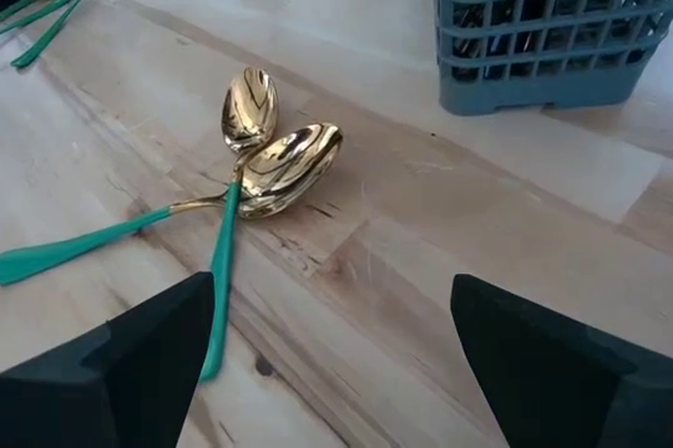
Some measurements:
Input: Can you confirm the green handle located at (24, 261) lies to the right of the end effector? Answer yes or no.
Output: No.
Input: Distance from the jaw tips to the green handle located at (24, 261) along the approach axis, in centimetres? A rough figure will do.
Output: The forward offset of the green handle located at (24, 261) from the gripper's fingertips along the approach axis is 10 cm.
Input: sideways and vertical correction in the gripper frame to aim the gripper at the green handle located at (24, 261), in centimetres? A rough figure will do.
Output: In the gripper's frame, pointing the fingers straight at the green handle located at (24, 261) calls for a shift of 16 cm to the left and 4 cm down.
